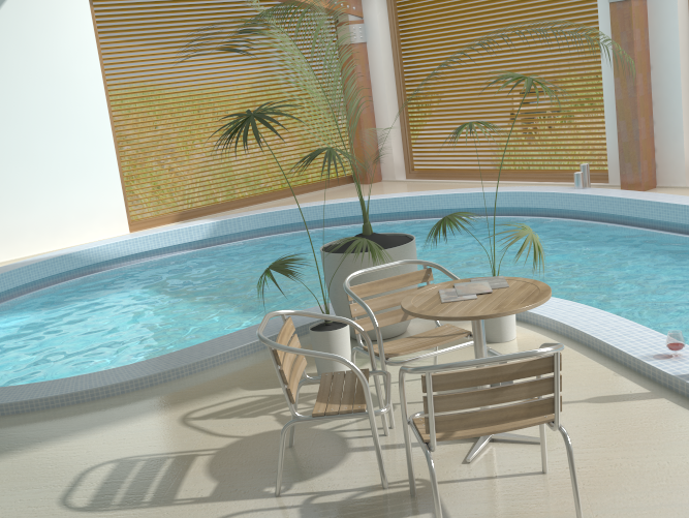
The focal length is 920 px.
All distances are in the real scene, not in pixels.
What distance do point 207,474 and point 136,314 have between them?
187 inches

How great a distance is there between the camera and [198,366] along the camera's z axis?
604cm

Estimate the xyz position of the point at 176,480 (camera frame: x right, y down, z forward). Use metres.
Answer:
(-0.81, 1.06, 4.41)

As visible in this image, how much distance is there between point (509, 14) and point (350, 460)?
962cm

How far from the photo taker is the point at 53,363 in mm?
7640

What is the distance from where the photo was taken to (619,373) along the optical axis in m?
5.05

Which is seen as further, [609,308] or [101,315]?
[101,315]

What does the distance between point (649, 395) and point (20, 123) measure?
29.7 ft

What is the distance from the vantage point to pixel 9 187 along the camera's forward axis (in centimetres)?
1139

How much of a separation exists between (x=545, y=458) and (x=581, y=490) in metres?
0.22

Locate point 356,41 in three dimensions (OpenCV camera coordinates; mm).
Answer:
(193, -3354, 14194)

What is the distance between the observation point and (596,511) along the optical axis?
11.8ft

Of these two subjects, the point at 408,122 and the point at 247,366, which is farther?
the point at 408,122

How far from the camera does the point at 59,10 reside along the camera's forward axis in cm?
1160

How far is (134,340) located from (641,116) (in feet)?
20.8

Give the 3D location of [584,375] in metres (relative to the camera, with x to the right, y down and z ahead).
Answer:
(1.34, 0.65, 5.09)

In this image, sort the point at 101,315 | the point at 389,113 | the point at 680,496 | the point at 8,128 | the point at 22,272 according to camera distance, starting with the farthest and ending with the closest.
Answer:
the point at 389,113 → the point at 8,128 → the point at 22,272 → the point at 101,315 → the point at 680,496

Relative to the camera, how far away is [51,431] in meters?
5.29

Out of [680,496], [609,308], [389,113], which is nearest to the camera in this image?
[680,496]

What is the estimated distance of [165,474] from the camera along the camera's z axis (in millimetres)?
4495

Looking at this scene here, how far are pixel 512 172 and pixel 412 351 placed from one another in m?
8.56

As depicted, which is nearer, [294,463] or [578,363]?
[294,463]

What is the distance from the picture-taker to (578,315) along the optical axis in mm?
5937
